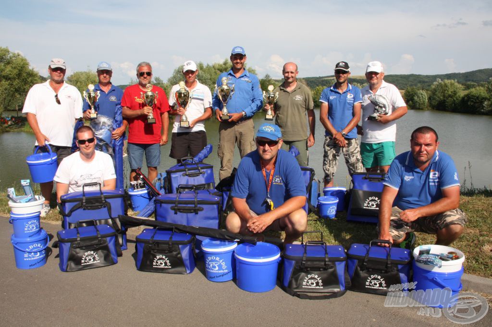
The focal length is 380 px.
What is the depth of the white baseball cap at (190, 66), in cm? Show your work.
Edges: (182, 66), (197, 67)
Real size ≈ 22.2 cm
Size in pixels = √((197 − 182)² + (67 − 66)²) = 15 px
Depth = focal length × real size ÷ size in pixels = 380 × 22.2 ÷ 15 = 562.4 cm
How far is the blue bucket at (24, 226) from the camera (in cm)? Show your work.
Edges: (9, 221), (40, 221)
Real size ≈ 32.0 cm
Size in pixels = 40 − 9 = 31 px
Depth = focal length × real size ÷ size in pixels = 380 × 32.0 ÷ 31 = 392.3 cm
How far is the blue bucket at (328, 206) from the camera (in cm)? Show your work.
Edges: (329, 195), (329, 219)
Real size ≈ 31.7 cm
Size in pixels = 219 − 195 = 24 px
Depth = focal length × real size ÷ size in pixels = 380 × 31.7 ÷ 24 = 501.9 cm
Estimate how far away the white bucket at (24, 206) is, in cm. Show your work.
Edges: (9, 206), (44, 201)
Real size ≈ 36.7 cm
Size in pixels = √((44 − 9)² + (206 − 201)²) = 35 px
Depth = focal length × real size ÷ size in pixels = 380 × 36.7 ÷ 35 = 398.5 cm
